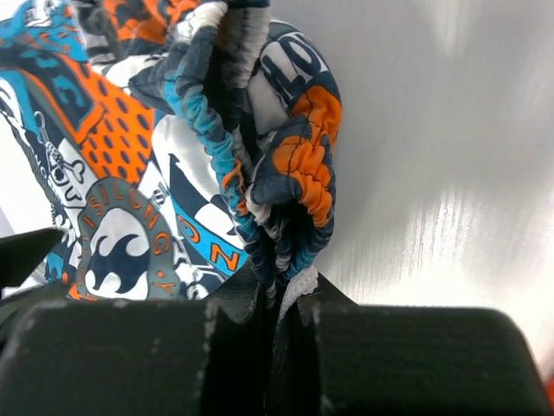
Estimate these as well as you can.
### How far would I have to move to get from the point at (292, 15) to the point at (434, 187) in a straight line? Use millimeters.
108 millimeters

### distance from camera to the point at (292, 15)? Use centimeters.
15.8 centimeters

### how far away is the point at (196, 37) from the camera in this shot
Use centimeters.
9.0 centimeters

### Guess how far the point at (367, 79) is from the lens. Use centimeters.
15.4 centimeters

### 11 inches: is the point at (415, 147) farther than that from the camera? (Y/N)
N

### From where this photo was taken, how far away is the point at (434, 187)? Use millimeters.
162 millimeters

